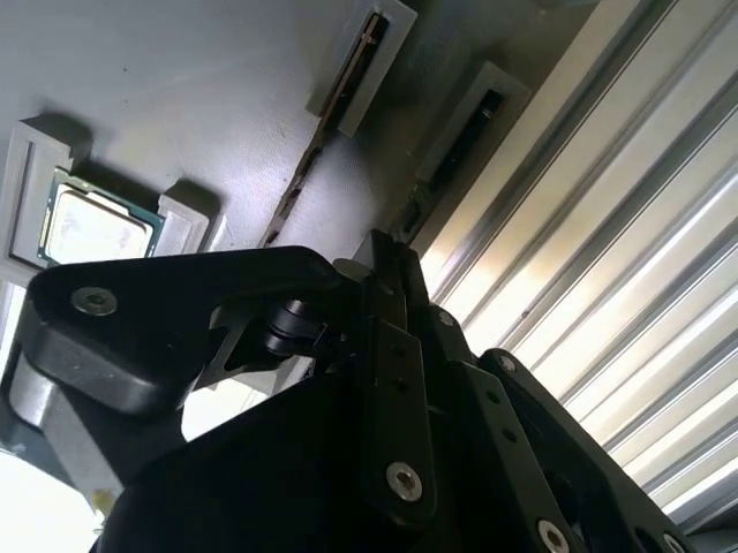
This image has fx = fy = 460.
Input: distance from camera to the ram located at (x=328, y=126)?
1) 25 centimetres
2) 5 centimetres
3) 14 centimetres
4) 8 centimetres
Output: 3) 14 centimetres
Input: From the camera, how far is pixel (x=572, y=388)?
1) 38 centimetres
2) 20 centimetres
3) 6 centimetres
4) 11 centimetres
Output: 2) 20 centimetres
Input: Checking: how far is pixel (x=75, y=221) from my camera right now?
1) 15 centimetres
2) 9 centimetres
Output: 1) 15 centimetres
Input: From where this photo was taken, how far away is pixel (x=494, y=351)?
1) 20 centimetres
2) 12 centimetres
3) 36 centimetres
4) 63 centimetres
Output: 2) 12 centimetres
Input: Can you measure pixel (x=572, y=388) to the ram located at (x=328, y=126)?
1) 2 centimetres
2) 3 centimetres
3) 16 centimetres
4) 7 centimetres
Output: 3) 16 centimetres
